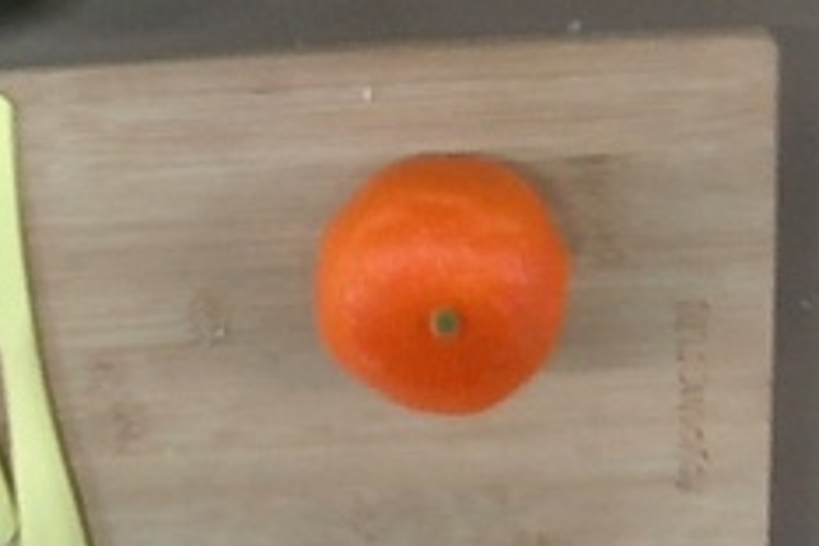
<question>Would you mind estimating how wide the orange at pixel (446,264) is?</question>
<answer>7.0 cm</answer>
